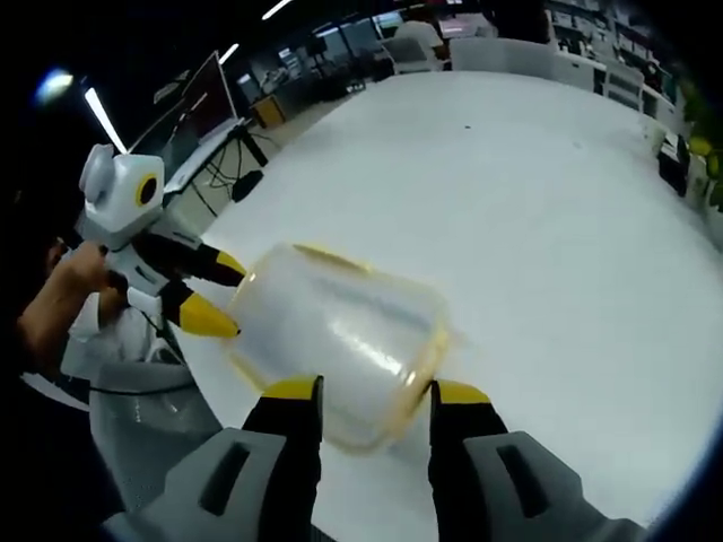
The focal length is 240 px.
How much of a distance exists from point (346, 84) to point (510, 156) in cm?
499.0

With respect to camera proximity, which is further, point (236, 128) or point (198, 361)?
point (236, 128)

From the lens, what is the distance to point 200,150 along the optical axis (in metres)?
0.54

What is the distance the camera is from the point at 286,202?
1.299ft

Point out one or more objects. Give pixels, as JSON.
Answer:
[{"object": "container", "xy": [339, 339]}]

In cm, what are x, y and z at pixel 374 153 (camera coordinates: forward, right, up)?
(38.9, 0.7, 21.8)

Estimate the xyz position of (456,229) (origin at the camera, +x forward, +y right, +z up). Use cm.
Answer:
(24.1, 9.2, 4.8)

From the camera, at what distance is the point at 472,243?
22.6 centimetres

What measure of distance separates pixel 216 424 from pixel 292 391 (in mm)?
262

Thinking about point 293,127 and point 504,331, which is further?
point 293,127

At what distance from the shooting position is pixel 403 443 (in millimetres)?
152

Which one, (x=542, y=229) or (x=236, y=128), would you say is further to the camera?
(x=236, y=128)

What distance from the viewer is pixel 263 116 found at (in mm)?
3777

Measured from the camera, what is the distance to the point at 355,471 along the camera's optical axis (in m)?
0.15

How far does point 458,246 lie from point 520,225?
77 mm

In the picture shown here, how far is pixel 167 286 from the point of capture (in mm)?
136

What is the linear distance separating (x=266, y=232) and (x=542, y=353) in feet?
1.33

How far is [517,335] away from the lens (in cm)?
16.5
